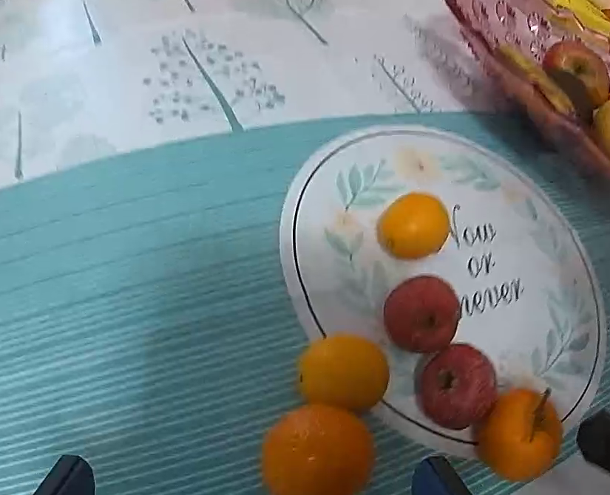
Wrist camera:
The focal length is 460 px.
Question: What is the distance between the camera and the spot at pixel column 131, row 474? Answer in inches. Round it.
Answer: Depth: 6 inches.

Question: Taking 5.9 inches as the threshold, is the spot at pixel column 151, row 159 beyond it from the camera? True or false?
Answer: true

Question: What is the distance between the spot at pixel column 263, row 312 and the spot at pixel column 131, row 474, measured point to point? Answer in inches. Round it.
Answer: Approximately 4 inches.

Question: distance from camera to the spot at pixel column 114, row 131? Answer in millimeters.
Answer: Roughly 246 millimeters from the viewpoint.

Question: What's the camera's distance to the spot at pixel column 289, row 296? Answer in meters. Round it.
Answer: Somewhere near 0.20 meters.

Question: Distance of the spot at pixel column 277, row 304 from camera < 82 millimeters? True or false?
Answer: false

